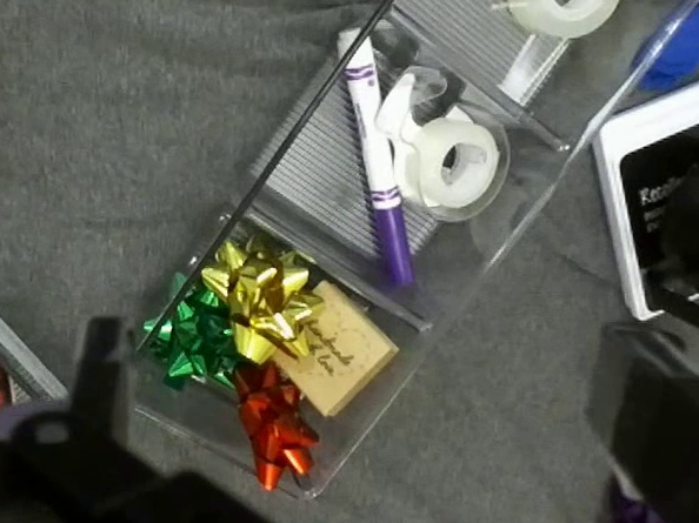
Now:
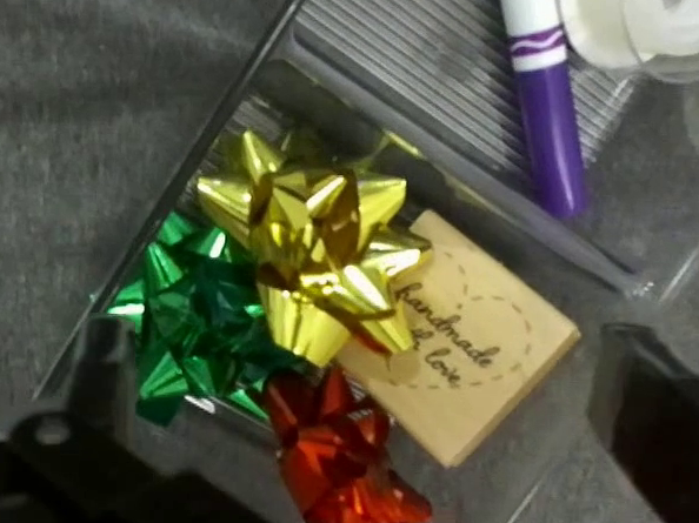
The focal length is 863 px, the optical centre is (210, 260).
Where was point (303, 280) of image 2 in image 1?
[251, 320]
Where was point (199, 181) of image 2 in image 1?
[202, 267]
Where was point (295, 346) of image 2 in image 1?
[247, 353]
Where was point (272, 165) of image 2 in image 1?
[239, 261]
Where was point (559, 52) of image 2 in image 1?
[395, 200]
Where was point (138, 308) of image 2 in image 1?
[168, 329]
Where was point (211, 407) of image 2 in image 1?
[204, 381]
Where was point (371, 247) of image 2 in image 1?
[289, 303]
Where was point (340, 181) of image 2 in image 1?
[274, 270]
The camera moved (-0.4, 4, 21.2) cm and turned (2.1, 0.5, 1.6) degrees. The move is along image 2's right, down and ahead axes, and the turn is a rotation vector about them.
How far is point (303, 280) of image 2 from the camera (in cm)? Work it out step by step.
Same point in image 1: (251, 320)
Lens distortion: small
With the camera's turn undone = (251, 320) rotated by (-2.1, -0.5, -1.6) degrees = (246, 351)
Shift in y = 351 - 280 = 71 px
Pixels from centre = 351 - 260 = 91 px
Depth = (focal length × move down - pixels from centre × move ahead) / shift = (863 × 4 - 91 × 21.2) / 71 = (3452 - 1929.2) / 71 = 1522.8 / 71 = 21.4 cm
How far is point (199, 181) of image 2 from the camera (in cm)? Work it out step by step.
Same point in image 1: (202, 267)
Lens distortion: small
With the camera's turn undone = (202, 267) rotated by (-2.1, -0.5, -1.6) degrees = (195, 299)
Shift in y = 299 - 181 = 118 px
Pixels from centre = 299 - 260 = 39 px
Depth = (focal length × move down - pixels from centre × move ahead) / shift = (863 × 4 - 39 × 21.2) / 118 = (3452 - 826.8) / 118 = 2625.2 / 118 = 22.2 cm
